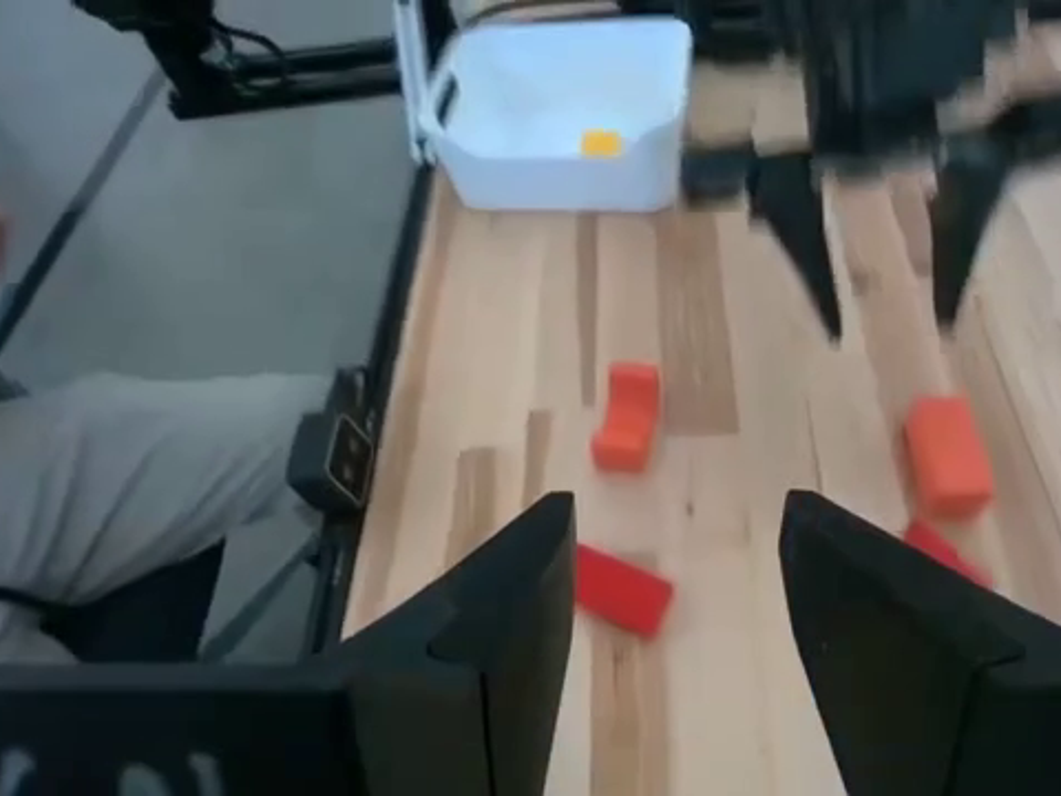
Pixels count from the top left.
[request] Not the length, the width: how wide is the orange block at column 949, row 463? Roughly is fine. Use a full sentence.
[reply] Measured across, the orange block at column 949, row 463 comes to 0.04 meters.
[request] depth from camera for the orange block at column 949, row 463
Roughly is fine. Use a full sentence.
[reply] The z-distance from the camera to the orange block at column 949, row 463 is 0.38 meters.
[request] how long the orange block at column 949, row 463 is? Roughly is fine. Use a full sentence.
[reply] The actual length of the orange block at column 949, row 463 is close to 0.07 meters.
